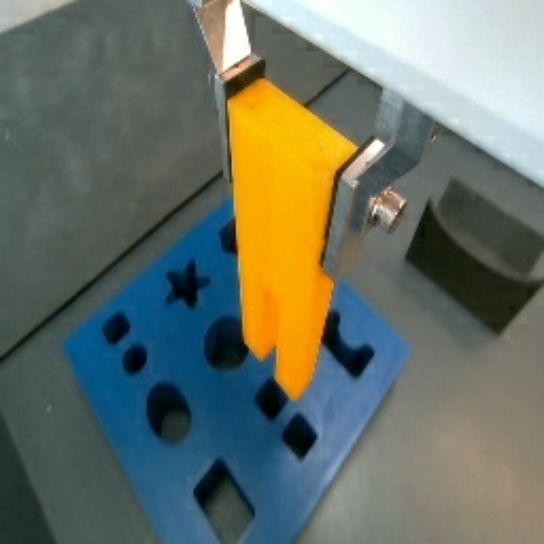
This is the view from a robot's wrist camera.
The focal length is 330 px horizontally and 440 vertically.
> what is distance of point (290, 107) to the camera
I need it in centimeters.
13.3 centimeters
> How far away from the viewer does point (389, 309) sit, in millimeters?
379 millimeters
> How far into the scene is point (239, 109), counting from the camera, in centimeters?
13.3 centimeters
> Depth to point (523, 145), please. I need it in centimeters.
6.3 centimeters
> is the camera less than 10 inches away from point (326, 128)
Yes
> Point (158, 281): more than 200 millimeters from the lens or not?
Yes
